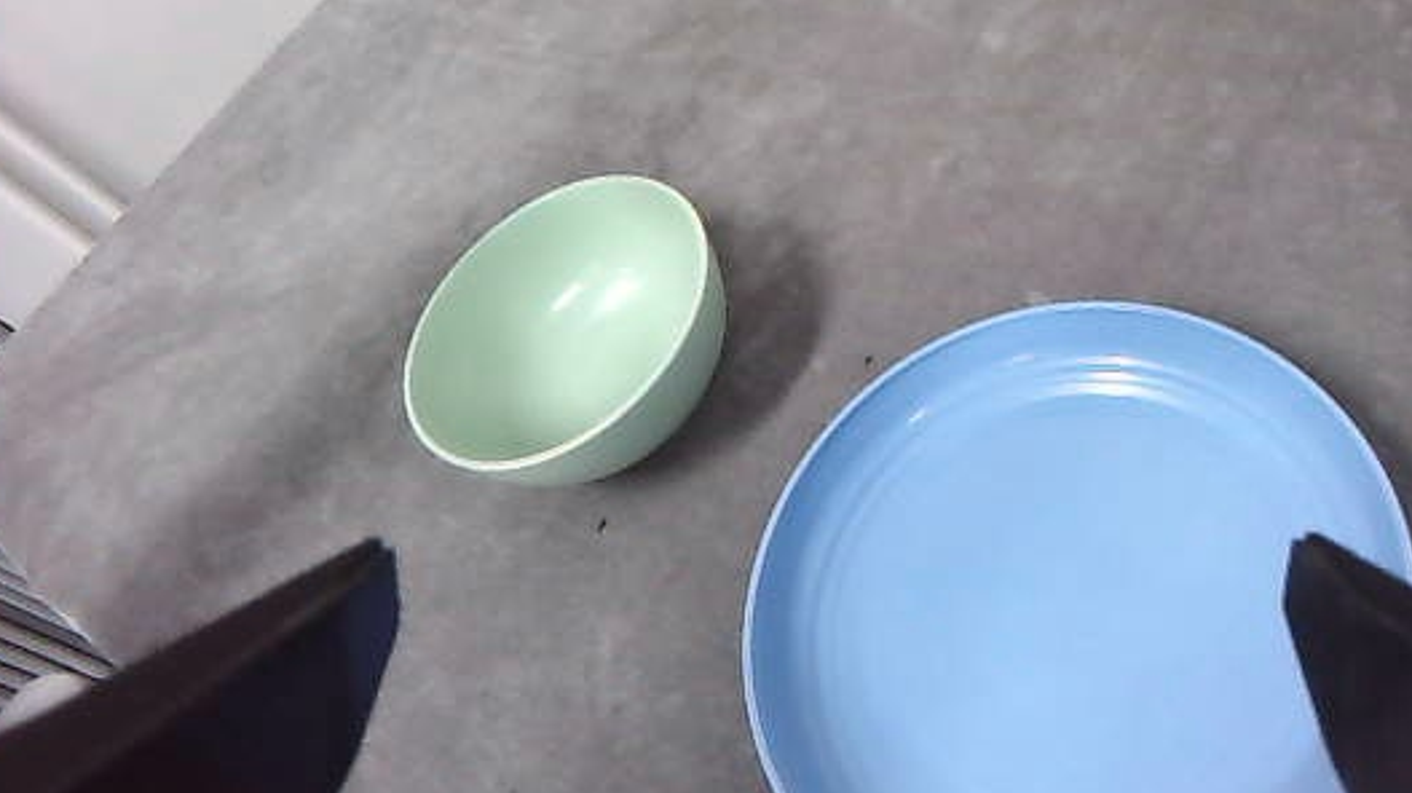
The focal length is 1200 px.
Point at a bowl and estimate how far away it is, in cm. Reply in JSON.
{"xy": [563, 328], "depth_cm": 53.6}
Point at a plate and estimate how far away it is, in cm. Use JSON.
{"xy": [1075, 606], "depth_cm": 37.1}
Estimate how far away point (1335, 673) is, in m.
0.111
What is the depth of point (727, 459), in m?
0.460
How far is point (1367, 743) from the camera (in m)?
0.106
